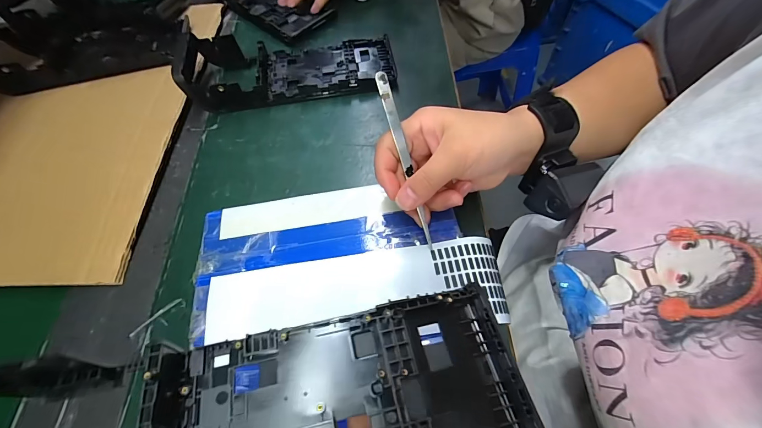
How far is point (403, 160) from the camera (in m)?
0.239
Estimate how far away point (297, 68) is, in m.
0.327
